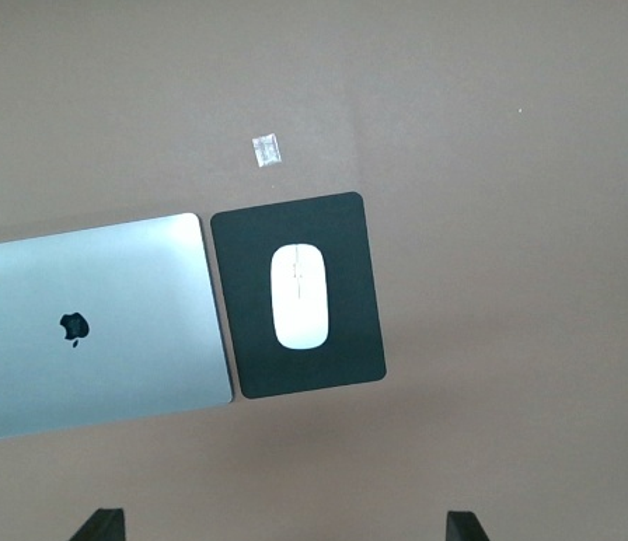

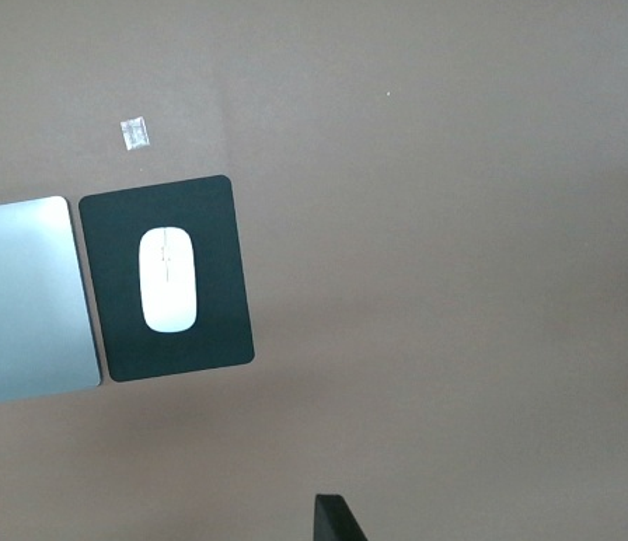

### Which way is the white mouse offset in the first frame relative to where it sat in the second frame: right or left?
right

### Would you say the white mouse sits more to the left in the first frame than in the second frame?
no

